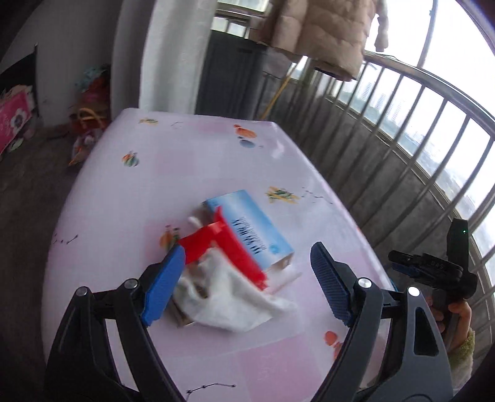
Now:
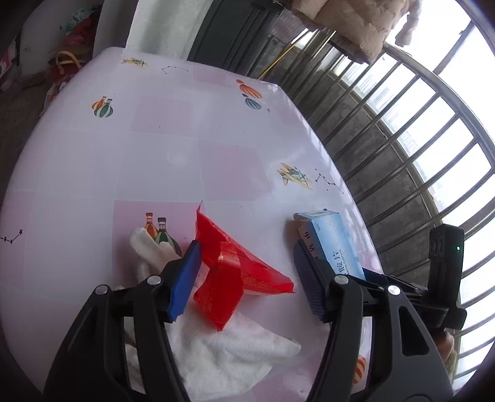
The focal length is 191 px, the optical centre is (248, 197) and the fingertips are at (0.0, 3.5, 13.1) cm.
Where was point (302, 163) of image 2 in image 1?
[290, 184]
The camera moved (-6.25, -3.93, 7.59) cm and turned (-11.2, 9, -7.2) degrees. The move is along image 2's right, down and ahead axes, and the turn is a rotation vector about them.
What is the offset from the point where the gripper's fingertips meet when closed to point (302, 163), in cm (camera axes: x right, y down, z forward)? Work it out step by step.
Match in image 1: (290, 184)
Lens distortion: small
With the camera's turn undone = (290, 184) rotated by (11.2, -9, 7.2) degrees = (264, 150)
Disparity in x = 264 − 302 = -38 px
Pixels from centre = 264 − 248 = 16 px
Depth = (focal length × move right − pixels from centre × move ahead) / disparity = (191 × (-6.25) − 16 × 7.59) / (-38) = (-1193.75 − 121.44) / (-38) = -1315.19 / (-38) = 34.6 cm
Right of the camera ≈ 10.1 cm
Down from the camera ≈ -6.3 cm
From the fingertips = (right, down, depth) − fingertips = (10.1, -6.3, 34.6) − (0.0, 3.5, 13.1) = (10.1, -9.8, 21.5) cm
Between the fingers? no
